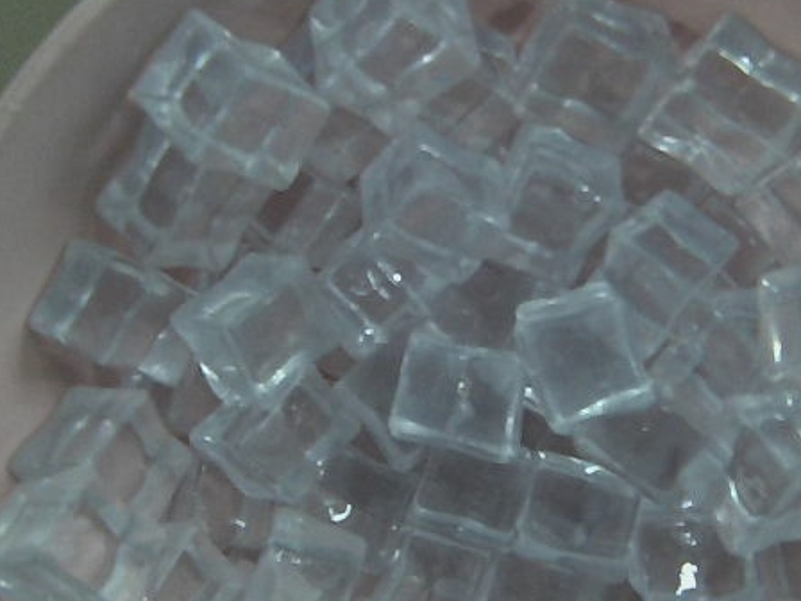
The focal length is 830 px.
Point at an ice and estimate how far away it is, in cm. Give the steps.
Location: (229, 102)
Opposite edges: (150, 59), (308, 147)
Size in the image = sqrt((308 - 150)^2 + (147 - 59)^2) = 181 px
True size: about 3.4 cm
Distance = focal length * true size / size in the image = 830 * 3.4 / 181 = 15.6 cm
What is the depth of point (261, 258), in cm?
17.8
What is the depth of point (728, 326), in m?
0.170
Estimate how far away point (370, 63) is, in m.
0.161
